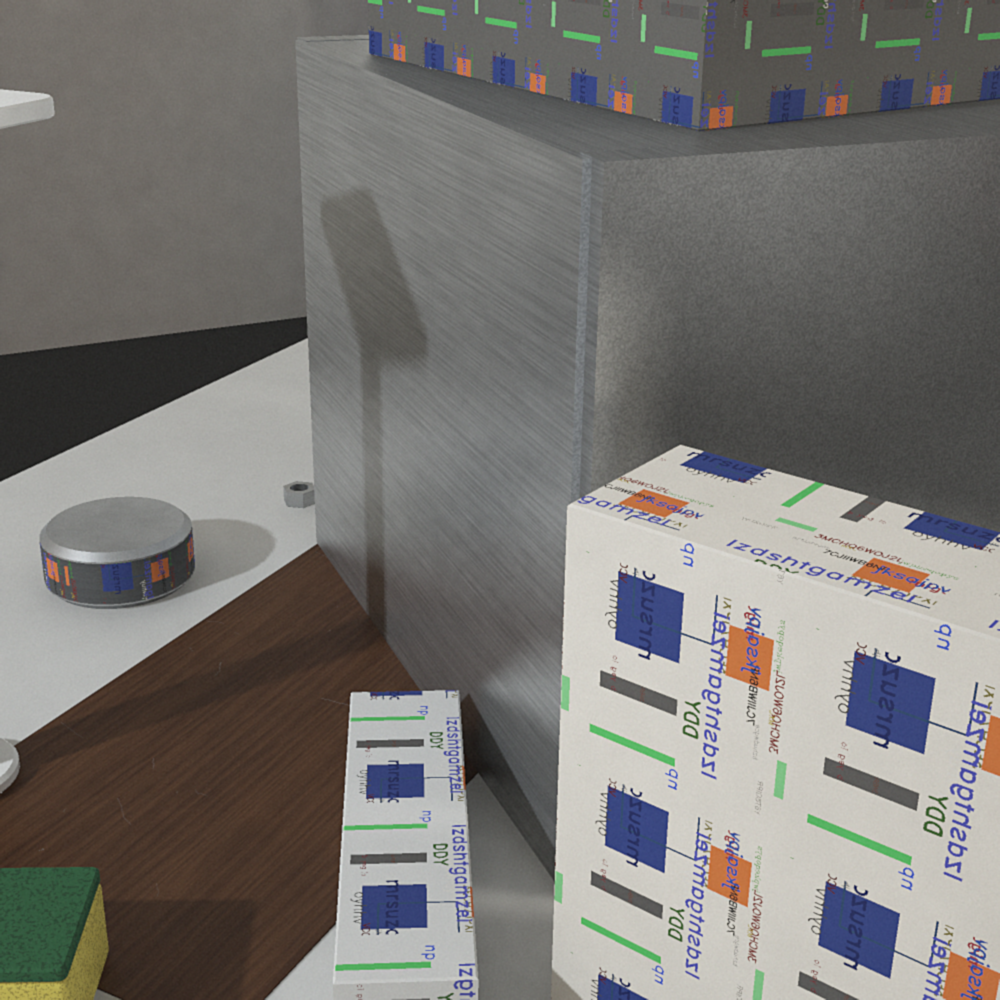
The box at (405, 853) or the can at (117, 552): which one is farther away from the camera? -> can
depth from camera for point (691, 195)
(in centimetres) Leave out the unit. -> 49.5
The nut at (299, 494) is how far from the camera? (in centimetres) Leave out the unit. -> 94.6
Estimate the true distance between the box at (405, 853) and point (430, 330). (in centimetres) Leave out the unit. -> 22.8
